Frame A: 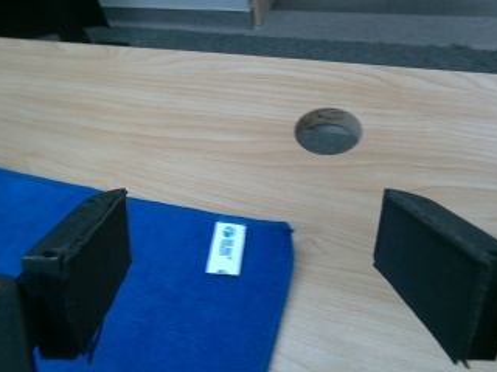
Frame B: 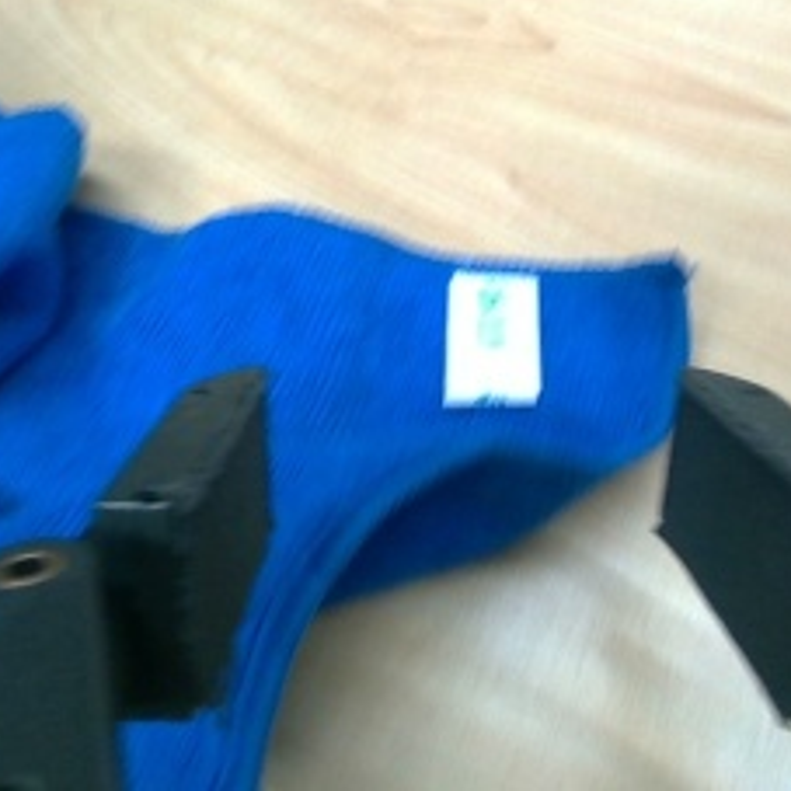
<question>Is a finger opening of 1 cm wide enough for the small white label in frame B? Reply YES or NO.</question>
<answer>NO.</answer>
